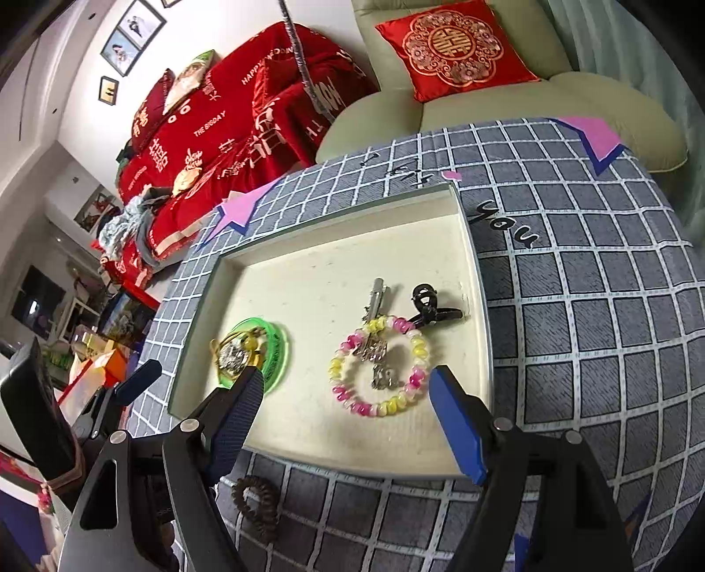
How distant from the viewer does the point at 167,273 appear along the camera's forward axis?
1847 mm

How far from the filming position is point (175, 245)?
136.0 centimetres

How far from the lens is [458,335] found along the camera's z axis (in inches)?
6.77

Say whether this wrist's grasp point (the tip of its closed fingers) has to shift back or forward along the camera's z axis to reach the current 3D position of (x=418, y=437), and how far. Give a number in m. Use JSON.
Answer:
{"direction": "forward", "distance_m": 0.021}

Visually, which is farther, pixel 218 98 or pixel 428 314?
pixel 218 98

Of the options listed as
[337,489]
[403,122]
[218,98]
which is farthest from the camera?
[218,98]

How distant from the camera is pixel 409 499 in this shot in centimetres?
13.2

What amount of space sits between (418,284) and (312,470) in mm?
163

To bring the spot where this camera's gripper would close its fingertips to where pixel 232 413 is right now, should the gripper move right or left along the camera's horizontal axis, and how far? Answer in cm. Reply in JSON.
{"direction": "left", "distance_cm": 3.9}

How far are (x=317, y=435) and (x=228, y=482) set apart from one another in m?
0.111

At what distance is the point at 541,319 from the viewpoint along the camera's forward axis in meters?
0.148

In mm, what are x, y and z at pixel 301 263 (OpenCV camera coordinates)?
(-47, -40, 285)

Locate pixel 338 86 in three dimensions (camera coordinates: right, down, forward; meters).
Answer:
(-0.029, -0.897, 0.870)

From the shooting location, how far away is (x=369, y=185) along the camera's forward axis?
0.305 m

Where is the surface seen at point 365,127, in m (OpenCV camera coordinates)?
(0.047, -0.412, 0.547)

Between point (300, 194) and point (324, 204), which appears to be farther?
point (300, 194)

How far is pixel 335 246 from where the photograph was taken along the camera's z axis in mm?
273

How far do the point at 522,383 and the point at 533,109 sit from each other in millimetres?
640

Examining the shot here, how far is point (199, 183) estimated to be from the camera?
1.150 metres

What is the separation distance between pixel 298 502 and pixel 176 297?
1.321ft

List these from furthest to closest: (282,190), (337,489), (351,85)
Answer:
(351,85)
(282,190)
(337,489)

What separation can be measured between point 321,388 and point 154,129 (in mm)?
2179

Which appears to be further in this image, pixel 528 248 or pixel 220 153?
pixel 220 153

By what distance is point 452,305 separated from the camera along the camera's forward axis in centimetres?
18.5

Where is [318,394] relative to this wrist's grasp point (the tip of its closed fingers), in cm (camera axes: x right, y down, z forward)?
(-2.2, 3.4, 6.9)

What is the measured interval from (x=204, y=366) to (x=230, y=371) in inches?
2.73

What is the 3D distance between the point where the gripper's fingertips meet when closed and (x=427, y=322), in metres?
0.073
